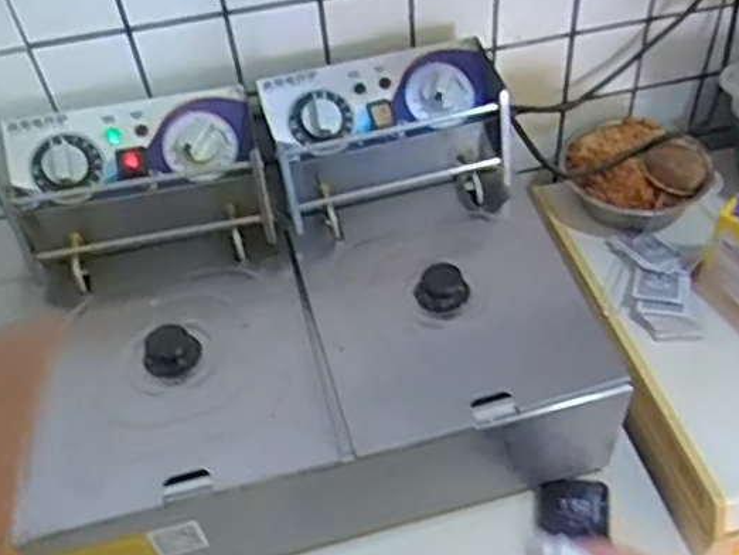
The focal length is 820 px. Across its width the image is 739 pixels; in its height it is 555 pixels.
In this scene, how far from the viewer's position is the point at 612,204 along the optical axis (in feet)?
3.063

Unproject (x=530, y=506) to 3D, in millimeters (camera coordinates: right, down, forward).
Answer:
(174, 247, 861)

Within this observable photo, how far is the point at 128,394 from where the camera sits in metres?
0.777

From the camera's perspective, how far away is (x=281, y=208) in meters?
0.886

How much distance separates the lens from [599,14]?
2.941ft

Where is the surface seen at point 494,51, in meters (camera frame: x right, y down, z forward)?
(0.141, -0.250, 0.929)

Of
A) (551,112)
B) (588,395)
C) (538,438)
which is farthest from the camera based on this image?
(551,112)

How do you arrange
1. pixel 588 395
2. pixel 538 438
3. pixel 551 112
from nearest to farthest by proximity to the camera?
pixel 588 395 < pixel 538 438 < pixel 551 112

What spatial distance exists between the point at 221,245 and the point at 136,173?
0.365ft

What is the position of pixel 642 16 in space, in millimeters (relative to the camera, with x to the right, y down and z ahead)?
(295, -281, 891)

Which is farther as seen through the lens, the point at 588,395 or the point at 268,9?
the point at 268,9

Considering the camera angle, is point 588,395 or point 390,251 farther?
point 390,251

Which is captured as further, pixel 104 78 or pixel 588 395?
pixel 104 78

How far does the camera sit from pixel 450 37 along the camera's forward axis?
2.967 feet

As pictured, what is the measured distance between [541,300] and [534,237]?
0.247ft

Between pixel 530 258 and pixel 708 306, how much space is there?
203 millimetres

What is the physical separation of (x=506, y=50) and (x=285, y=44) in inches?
9.64

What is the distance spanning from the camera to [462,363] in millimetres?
801

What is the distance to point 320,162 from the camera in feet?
2.929

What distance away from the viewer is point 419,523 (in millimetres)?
864

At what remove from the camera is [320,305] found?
33.04 inches

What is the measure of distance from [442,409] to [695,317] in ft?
1.021

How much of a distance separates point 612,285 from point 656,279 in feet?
0.159
